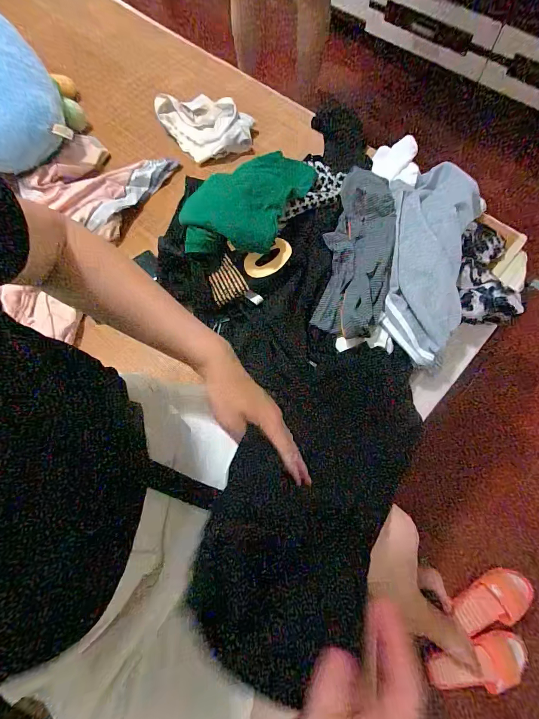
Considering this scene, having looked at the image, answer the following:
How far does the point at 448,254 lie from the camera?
0.557m

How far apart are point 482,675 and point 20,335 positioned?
3.474ft

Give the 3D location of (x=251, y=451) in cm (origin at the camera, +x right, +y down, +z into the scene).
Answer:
(-1.7, 9.4, 35.8)

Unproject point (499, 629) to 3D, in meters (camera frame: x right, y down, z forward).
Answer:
(0.530, 0.618, 0.773)

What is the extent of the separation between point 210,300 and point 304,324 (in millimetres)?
172

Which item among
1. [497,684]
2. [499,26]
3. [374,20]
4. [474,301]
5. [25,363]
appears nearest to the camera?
[25,363]

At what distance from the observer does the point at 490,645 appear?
2.508 ft

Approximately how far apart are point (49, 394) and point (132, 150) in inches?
29.06

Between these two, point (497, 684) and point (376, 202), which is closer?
point (376, 202)

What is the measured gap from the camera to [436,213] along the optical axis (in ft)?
1.925

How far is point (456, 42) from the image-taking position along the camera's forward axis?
125.9 cm

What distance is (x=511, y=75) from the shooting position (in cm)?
121.9

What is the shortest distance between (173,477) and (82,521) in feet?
0.303

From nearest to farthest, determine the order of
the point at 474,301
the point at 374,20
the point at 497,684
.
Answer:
the point at 474,301
the point at 497,684
the point at 374,20

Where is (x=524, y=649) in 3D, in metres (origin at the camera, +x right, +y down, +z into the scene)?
(0.569, 0.642, 0.744)

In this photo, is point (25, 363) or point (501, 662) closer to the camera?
point (25, 363)

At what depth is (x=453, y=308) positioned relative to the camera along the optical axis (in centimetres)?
53.0

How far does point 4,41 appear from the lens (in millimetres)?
720

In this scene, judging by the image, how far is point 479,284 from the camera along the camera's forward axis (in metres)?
0.556

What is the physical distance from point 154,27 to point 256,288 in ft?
3.234

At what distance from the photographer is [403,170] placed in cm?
68.6

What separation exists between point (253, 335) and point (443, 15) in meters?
1.561

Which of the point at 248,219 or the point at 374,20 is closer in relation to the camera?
the point at 248,219
